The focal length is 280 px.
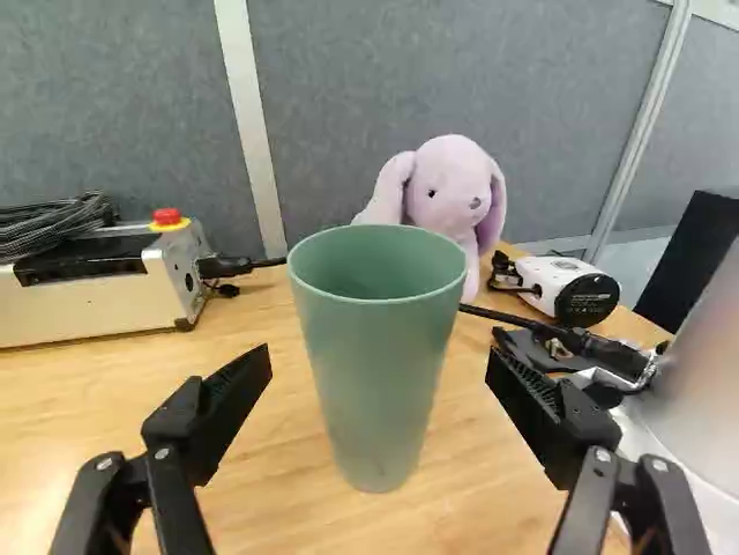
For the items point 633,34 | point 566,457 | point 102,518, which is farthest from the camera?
point 633,34

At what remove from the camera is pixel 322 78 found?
17.14 inches

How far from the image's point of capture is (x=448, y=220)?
0.33 m

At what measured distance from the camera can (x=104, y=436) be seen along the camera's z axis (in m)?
0.23

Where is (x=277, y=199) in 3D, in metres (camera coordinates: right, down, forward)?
(-0.185, -0.164, 0.503)

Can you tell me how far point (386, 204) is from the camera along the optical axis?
0.35 m

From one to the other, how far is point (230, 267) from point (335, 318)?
331 millimetres

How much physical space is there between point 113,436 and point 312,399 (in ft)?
0.55

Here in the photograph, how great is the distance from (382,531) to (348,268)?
0.17 m

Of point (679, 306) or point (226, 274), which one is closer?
point (226, 274)

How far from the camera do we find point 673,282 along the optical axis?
2.192 feet

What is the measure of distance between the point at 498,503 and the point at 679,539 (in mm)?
141

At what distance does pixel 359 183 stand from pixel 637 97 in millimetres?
659

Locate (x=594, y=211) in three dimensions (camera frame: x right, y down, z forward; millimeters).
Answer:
(570, -207, 723)

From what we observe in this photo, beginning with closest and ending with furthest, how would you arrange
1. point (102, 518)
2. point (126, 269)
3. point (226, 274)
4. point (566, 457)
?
point (102, 518) < point (566, 457) < point (126, 269) < point (226, 274)

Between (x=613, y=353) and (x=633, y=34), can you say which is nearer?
(x=613, y=353)

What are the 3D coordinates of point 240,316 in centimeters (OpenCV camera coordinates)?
(-18.9, 3.7, 37.5)

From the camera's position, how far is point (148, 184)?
44.2 cm

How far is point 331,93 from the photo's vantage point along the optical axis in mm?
449

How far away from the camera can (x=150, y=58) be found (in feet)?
1.22

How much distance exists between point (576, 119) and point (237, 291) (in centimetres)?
75.7

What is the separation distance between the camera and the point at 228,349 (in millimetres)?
321
